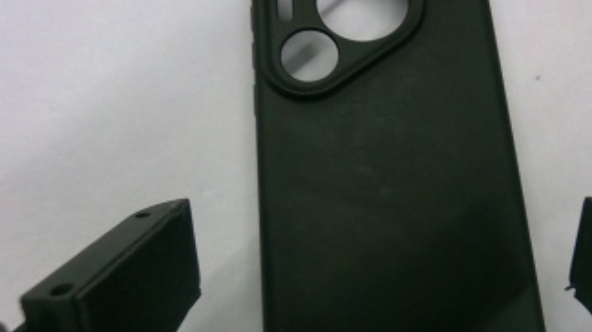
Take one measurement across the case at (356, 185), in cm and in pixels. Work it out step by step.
True span ≈ 8.0 cm
Opposite edges: (258, 189), (519, 179)
Apparent span = √((519 − 258)² + (189 − 179)²) = 261 px
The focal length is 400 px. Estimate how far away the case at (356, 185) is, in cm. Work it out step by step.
Depth = focal length × true span ÷ apparent span = 400 × 8.0 ÷ 261 = 12.3 cm
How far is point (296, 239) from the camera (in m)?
0.116
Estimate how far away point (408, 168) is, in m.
0.121
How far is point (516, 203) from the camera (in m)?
0.119
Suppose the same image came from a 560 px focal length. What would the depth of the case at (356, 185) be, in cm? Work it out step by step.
Depth = focal length × true span ÷ apparent span = 560 × 8.0 ÷ 261 = 17.2 cm
